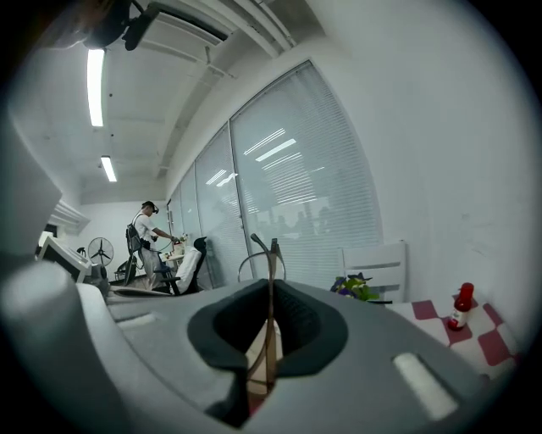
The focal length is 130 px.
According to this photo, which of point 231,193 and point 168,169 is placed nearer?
point 231,193

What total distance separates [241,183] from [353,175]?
96.8 centimetres

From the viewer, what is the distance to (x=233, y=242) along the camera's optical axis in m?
1.363

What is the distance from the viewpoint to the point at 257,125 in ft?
3.442

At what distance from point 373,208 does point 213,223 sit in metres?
1.672

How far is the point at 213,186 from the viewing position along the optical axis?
1548 millimetres

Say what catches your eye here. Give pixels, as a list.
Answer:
- glasses (271, 288)

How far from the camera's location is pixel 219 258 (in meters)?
1.590

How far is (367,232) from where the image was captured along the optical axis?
2.032 ft

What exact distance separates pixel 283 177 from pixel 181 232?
2.912 metres

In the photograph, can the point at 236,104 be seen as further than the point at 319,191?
Yes

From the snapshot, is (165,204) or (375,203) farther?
(165,204)

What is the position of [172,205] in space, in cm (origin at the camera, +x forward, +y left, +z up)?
(313.4, 288.4, 34.0)

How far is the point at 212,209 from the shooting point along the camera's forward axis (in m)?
1.591

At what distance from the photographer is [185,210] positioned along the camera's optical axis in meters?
2.316

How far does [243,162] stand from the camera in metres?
1.192

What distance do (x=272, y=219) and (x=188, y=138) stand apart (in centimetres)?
262.4

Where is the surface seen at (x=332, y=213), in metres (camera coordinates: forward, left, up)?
(0.737, -0.365, 0.025)
